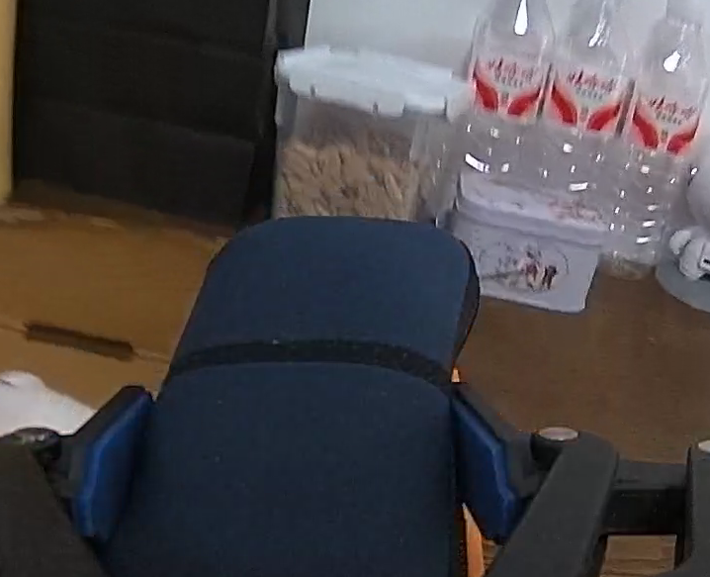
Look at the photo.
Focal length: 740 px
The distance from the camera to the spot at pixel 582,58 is five hundred sixteen millimetres.
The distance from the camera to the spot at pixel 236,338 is one hundred thirty-six millimetres.
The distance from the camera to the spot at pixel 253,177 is five hundred sixteen millimetres.
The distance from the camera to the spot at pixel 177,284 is three hundred forty-one millimetres.
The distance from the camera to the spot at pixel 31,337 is three hundred forty-eight millimetres.
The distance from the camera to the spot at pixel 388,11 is five hundred sixty millimetres.
